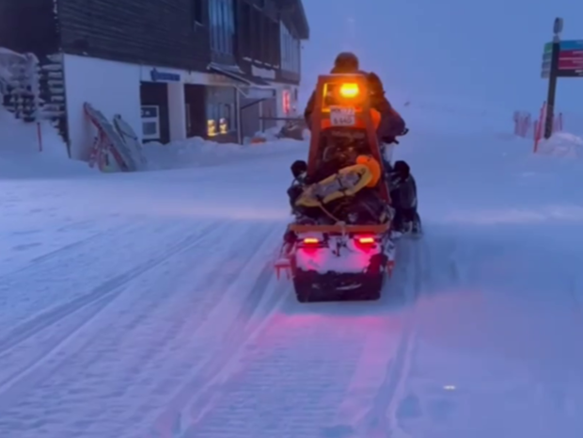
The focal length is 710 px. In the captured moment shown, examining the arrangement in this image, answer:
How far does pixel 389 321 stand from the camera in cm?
493

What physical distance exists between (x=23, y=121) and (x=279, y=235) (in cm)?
917

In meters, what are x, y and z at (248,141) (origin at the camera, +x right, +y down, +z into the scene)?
(-1.67, -3.01, 27.87)

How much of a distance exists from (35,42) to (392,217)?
37.7ft

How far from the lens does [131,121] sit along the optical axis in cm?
1840

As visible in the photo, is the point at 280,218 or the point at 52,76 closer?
the point at 280,218

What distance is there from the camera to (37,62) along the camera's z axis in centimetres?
1480

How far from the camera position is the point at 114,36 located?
56.3ft

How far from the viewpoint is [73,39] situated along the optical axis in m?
15.2

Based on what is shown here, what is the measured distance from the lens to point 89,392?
3.92 metres

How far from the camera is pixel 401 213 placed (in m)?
7.13

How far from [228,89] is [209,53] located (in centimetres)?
435

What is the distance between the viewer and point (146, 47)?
19.2 metres

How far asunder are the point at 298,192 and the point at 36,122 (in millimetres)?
10533

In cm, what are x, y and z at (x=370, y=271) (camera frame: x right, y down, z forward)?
(58, 39, 525)

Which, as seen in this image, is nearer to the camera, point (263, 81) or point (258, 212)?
point (258, 212)

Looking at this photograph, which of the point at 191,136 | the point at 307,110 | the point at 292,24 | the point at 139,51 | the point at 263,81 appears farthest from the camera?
the point at 292,24

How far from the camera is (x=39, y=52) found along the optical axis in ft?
48.7

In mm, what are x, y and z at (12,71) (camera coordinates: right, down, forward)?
(-5676, -3010, 14770)

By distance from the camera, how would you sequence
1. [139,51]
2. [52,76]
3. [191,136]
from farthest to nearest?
1. [191,136]
2. [139,51]
3. [52,76]

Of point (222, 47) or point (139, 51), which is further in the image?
point (222, 47)

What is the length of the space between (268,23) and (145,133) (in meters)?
14.2

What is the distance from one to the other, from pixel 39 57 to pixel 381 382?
42.7ft
